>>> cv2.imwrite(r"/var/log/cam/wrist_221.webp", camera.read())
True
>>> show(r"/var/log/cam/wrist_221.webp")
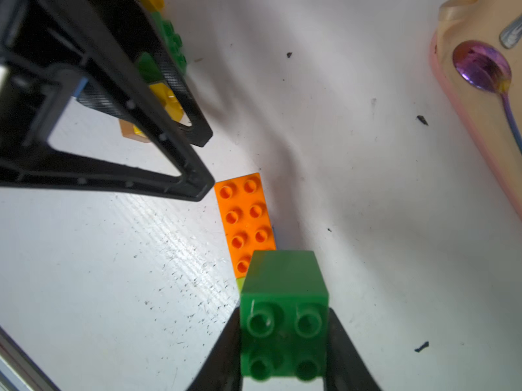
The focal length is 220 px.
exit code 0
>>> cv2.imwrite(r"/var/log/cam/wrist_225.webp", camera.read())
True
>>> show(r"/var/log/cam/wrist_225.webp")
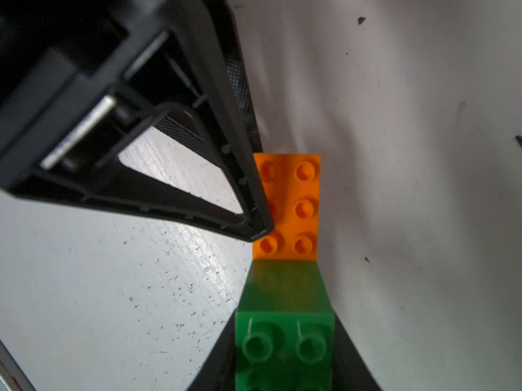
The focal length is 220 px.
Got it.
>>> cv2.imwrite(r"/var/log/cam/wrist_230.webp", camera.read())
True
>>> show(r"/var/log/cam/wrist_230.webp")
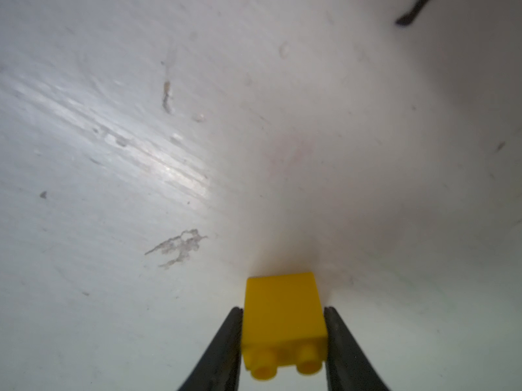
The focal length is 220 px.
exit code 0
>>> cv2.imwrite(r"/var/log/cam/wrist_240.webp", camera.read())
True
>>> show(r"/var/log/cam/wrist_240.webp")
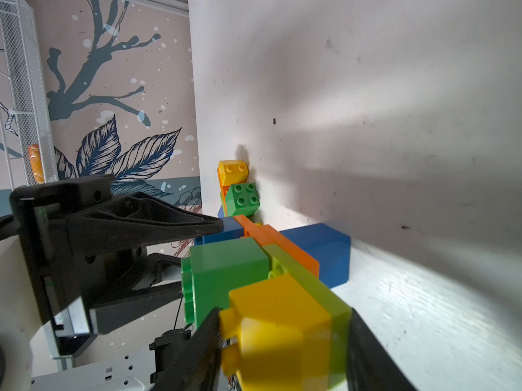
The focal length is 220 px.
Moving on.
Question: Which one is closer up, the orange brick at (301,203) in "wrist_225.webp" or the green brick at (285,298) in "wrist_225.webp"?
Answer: the green brick

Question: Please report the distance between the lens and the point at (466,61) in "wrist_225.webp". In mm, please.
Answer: approximately 122 mm

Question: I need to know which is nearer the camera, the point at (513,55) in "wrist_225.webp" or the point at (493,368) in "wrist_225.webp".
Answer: the point at (513,55) in "wrist_225.webp"

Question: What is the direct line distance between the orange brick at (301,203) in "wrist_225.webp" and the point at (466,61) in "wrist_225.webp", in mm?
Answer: approximately 137 mm

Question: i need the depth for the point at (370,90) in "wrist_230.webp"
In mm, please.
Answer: approximately 69 mm

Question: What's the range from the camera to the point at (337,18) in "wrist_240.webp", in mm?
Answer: approximately 133 mm

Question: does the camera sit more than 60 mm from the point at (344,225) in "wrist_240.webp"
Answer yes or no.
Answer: yes

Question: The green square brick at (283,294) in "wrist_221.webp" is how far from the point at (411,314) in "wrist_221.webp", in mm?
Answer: approximately 215 mm

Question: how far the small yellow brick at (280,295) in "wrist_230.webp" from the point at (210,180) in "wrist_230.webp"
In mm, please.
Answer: approximately 53 mm

